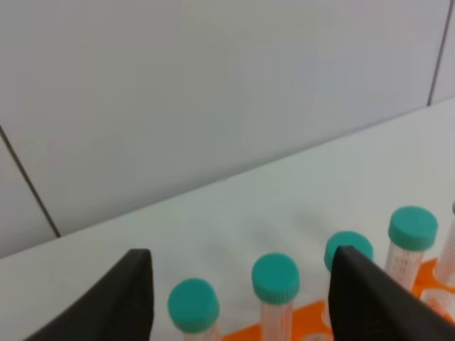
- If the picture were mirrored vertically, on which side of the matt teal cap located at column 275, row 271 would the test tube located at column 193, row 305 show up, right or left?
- left
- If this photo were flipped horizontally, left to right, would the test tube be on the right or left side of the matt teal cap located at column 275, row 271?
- right
